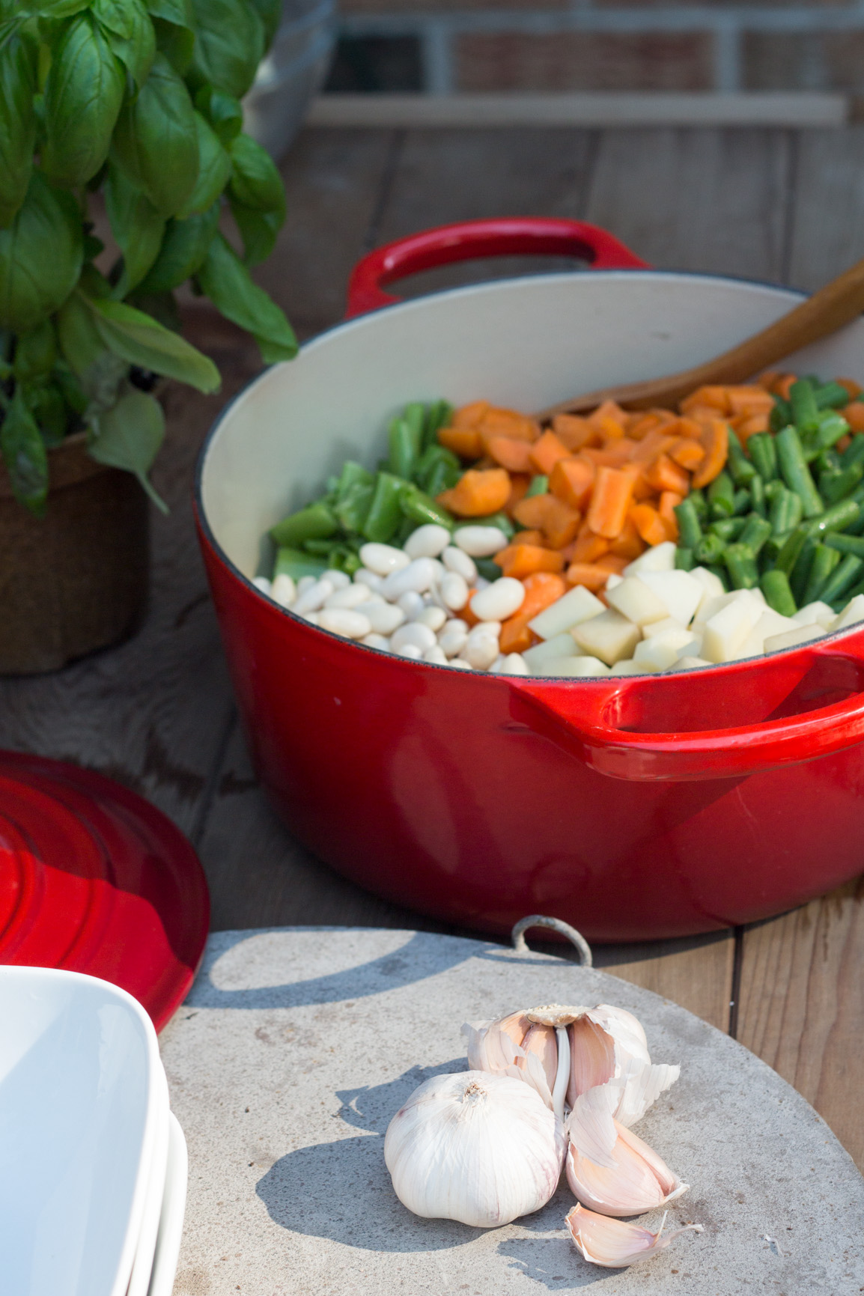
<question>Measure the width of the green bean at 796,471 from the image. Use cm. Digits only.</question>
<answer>0.9</answer>
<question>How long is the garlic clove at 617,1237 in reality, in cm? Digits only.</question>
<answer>3.3</answer>
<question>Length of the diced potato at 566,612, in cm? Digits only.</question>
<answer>2.3</answer>
